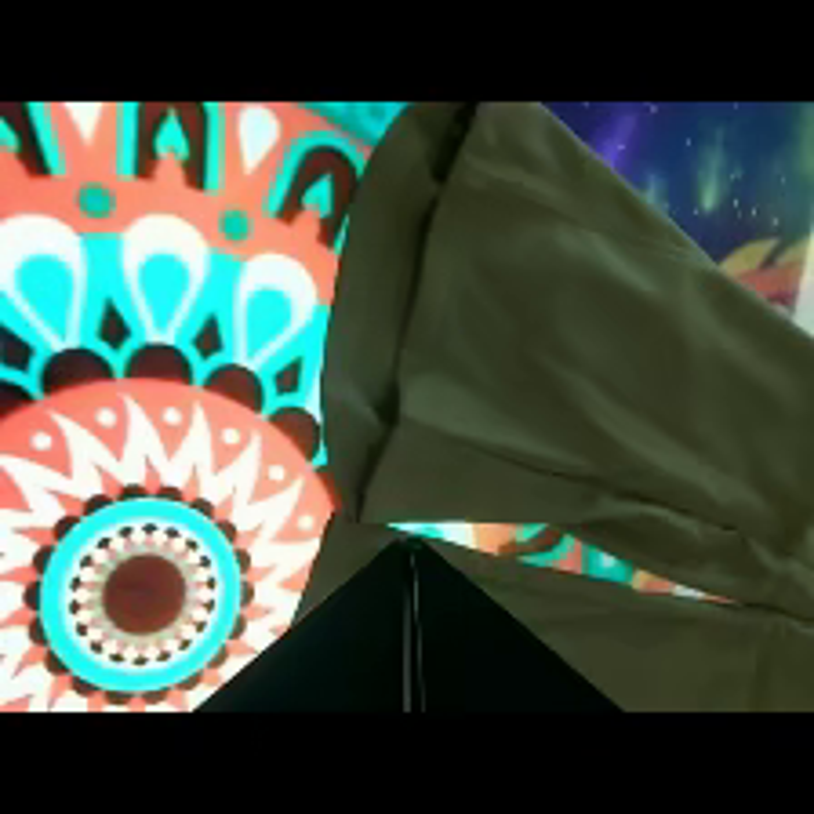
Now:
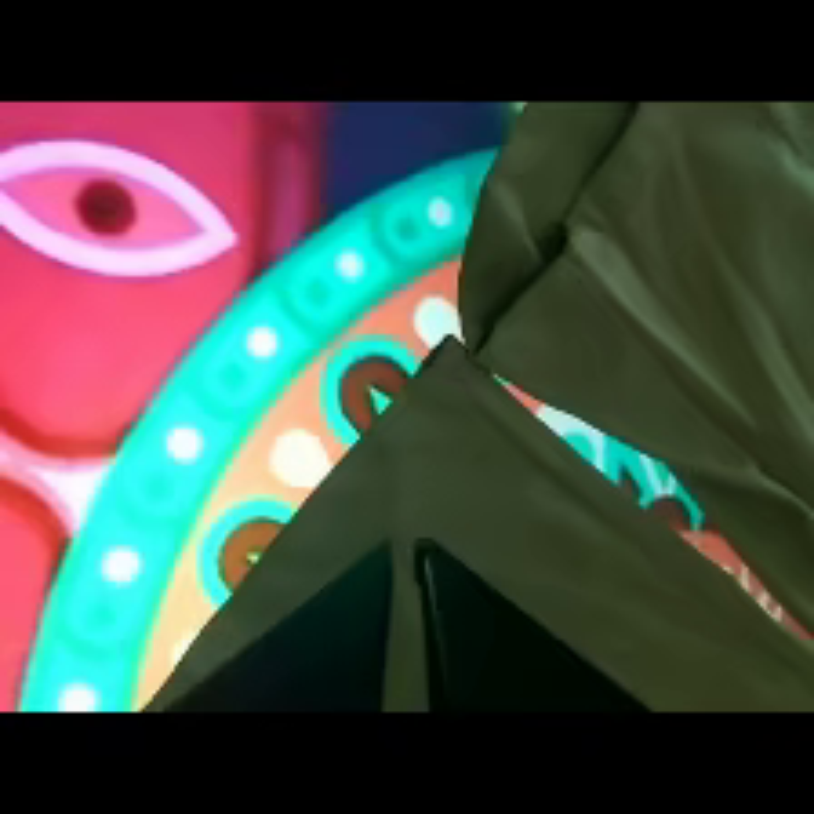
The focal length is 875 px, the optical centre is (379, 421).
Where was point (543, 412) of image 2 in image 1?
[427, 529]
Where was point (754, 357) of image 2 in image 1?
[582, 414]
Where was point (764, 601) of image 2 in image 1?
[650, 582]
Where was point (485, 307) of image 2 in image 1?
[353, 478]
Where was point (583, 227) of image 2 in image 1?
[411, 380]
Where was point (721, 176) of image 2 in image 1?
[513, 279]
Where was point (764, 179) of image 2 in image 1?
[551, 264]
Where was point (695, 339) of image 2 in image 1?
[530, 423]
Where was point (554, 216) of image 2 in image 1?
[385, 379]
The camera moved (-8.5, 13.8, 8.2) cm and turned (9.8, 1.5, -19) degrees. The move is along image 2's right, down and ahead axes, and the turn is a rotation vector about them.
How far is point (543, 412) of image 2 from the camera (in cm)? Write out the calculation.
Same point in image 1: (427, 529)
Lens distortion: small
With the camera's turn undone = (427, 529) rotated by (-9.8, -1.5, 19) degrees = (341, 689)
Parallax in y = 689 - 412 = 277 px
Pixels from centre = 689 - 421 = 268 px
Depth = (focal length · move down - pixels from centre · move ahead) / parallax = (875 · 13.8 - 268 · 8.2) / 277 = (12075 - 2197.6) / 277 = 9877.4 / 277 = 35.7 cm
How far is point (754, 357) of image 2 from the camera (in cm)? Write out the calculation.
Same point in image 1: (582, 414)
Lens distortion: small
With the camera's turn undone = (582, 414) rotated by (-9.8, -1.5, 19) degrees = (528, 626)
Parallax in y = 626 - 357 = 269 px
Pixels from centre = 626 - 421 = 205 px
Depth = (focal length · move down - pixels from centre · move ahead) / parallax = (875 · 13.8 - 205 · 8.2) / 269 = (12075 - 1681) / 269 = 10394 / 269 = 38.6 cm
